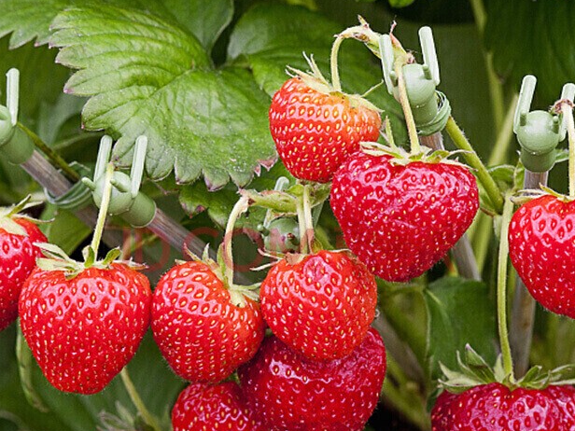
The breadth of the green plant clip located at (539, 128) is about 1 centimeter.
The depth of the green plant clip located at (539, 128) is 32 centimeters.
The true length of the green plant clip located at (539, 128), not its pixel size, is 2 centimeters.
